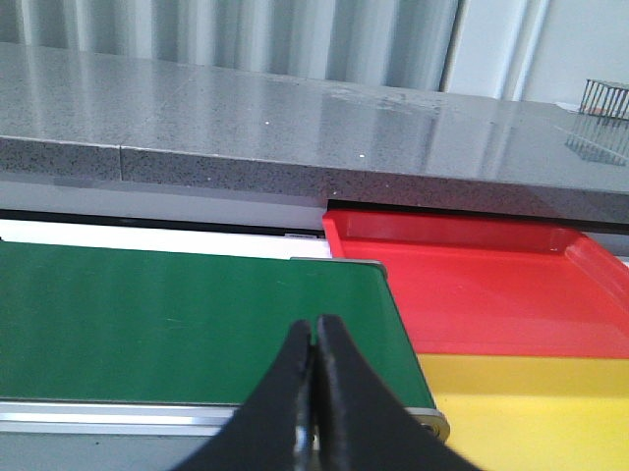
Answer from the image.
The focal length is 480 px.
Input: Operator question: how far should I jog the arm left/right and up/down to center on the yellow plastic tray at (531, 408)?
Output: The move is 15.7 centimetres to the right and 18.3 centimetres down.
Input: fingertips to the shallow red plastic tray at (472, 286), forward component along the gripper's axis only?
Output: 35.8 centimetres more.
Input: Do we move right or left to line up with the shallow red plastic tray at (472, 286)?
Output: The shallow red plastic tray at (472, 286)? right.
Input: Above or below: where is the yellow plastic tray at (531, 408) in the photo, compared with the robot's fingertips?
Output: In the photo, the yellow plastic tray at (531, 408) is below the robot's fingertips.
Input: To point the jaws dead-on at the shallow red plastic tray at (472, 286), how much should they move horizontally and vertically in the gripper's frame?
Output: Aligning the claw with the shallow red plastic tray at (472, 286) in the tool frame takes 16.3 centimetres to the right and 16.9 centimetres down.
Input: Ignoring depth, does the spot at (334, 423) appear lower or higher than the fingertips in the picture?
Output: In the picture, the spot at (334, 423) appears lower than the fingertips.
